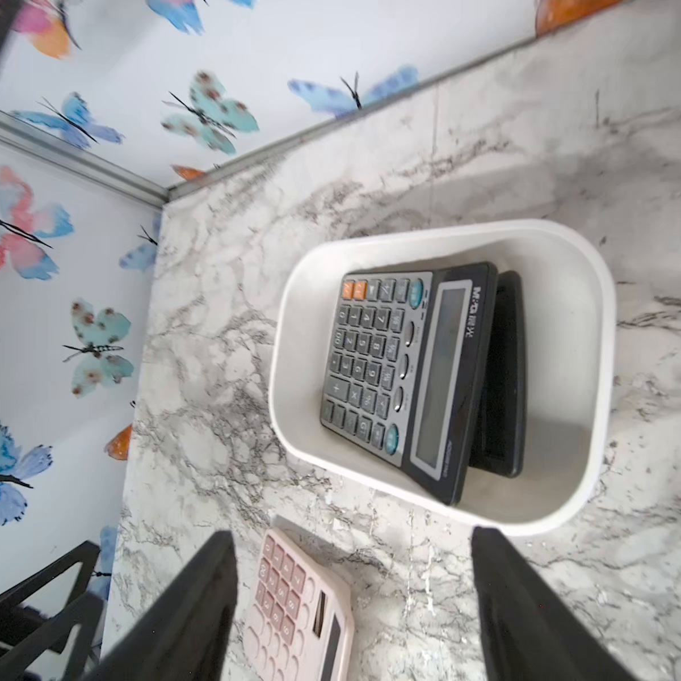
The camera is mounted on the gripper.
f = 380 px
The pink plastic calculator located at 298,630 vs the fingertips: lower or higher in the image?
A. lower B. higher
A
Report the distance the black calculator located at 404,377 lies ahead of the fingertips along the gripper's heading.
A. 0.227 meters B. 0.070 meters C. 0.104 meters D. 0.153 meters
D
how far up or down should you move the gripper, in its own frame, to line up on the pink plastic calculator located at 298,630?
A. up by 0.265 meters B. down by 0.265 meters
B
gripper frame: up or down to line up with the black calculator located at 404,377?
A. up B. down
B
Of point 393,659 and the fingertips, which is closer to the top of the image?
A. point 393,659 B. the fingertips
B
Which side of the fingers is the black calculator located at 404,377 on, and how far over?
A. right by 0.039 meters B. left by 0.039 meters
A
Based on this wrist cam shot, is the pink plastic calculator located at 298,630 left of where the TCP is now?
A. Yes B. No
A
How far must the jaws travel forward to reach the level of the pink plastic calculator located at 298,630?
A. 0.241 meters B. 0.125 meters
B
